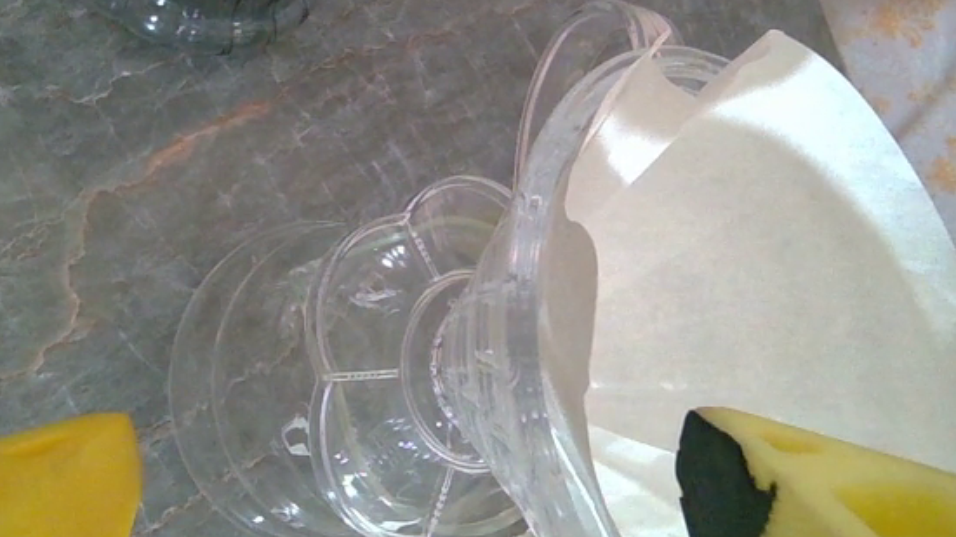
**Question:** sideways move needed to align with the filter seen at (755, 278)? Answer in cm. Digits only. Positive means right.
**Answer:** +7.4

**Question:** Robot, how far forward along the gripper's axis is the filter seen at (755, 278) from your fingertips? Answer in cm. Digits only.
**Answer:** 5.5

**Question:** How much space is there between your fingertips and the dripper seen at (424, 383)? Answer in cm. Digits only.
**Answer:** 18.4

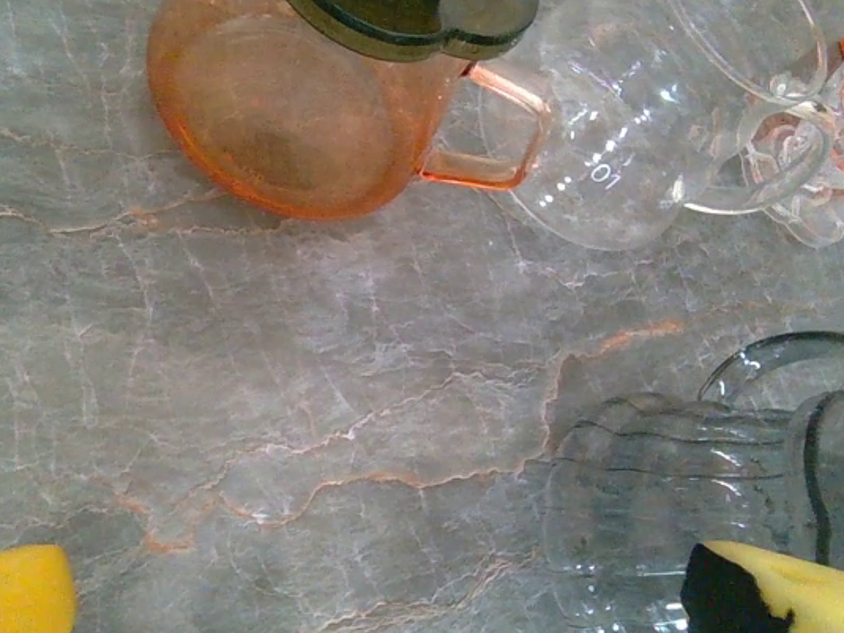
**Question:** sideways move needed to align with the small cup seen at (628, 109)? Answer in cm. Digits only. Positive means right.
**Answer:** +9.6

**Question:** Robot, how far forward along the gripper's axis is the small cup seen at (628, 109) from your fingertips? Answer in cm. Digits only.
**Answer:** 18.5

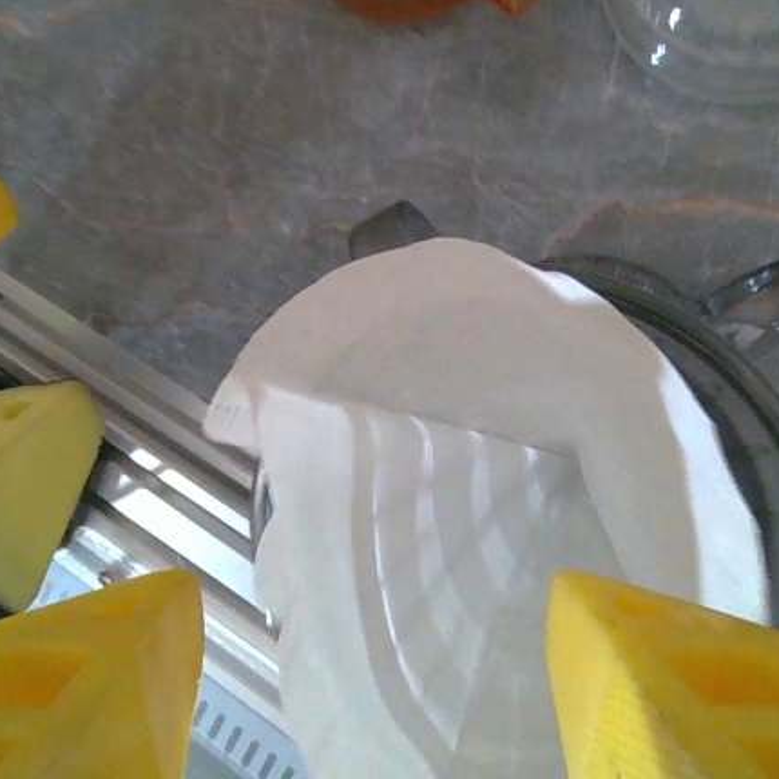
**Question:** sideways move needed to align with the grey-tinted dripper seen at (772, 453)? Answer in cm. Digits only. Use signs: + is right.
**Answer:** +6.4

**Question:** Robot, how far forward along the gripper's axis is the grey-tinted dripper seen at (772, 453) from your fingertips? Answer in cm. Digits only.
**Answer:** 2.6

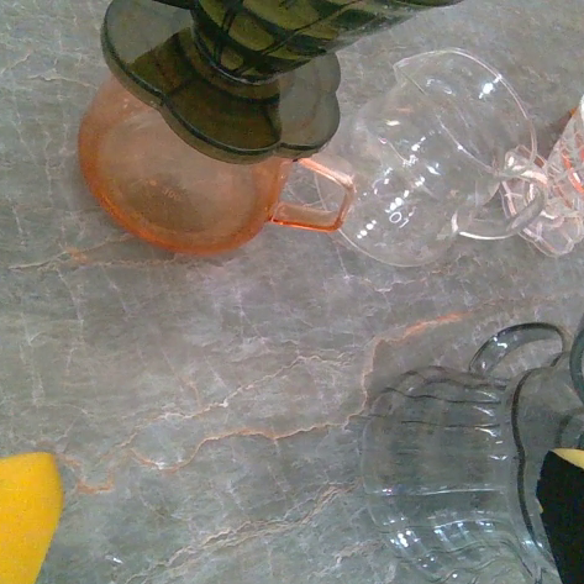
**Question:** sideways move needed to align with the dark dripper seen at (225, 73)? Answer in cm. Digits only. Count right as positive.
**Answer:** -2.6

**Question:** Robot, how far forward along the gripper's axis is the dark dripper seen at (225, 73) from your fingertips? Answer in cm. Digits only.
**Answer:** 11.5

